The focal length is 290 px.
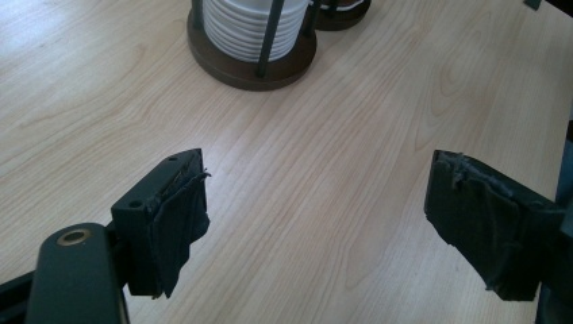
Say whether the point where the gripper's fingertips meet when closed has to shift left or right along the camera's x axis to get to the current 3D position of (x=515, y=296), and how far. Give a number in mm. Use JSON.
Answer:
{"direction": "right", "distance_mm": 43}

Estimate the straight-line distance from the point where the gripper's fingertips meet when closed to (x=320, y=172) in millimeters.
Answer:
102

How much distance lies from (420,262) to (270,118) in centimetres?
14.9

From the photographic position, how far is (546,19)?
375 mm

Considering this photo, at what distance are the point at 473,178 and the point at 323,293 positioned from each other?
13.3 cm

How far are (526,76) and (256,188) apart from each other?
32.6 centimetres

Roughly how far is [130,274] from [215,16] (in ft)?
0.60

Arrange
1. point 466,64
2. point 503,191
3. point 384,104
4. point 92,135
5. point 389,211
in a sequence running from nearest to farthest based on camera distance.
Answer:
1. point 503,191
2. point 92,135
3. point 389,211
4. point 384,104
5. point 466,64

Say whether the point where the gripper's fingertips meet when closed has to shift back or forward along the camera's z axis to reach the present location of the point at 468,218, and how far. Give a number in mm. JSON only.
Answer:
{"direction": "back", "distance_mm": 36}

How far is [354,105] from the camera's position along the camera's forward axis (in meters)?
0.25

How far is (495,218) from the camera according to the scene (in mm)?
69

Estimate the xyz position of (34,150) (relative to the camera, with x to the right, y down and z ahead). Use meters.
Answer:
(-0.154, -0.007, 0.177)

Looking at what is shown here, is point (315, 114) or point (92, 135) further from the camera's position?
point (315, 114)

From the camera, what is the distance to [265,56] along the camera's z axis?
7.95 inches

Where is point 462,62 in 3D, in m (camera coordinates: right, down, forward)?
(0.183, -0.103, 0.302)

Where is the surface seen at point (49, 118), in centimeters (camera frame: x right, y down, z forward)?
(-15.3, -2.8, 18.7)

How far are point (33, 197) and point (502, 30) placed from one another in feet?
1.55

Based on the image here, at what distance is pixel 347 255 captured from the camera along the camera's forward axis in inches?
7.60

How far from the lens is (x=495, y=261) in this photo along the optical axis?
0.07 meters

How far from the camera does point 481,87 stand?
0.29 m

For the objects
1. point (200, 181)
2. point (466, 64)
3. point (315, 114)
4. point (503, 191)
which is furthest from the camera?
point (466, 64)

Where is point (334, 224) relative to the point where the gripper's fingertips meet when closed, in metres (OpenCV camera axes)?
(0.023, 0.035, 0.087)

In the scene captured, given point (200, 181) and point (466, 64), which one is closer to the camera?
point (200, 181)

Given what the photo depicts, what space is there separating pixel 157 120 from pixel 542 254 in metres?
0.21

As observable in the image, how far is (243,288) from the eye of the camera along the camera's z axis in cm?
17.2

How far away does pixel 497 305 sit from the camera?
0.20m

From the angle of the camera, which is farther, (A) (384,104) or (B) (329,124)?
(A) (384,104)
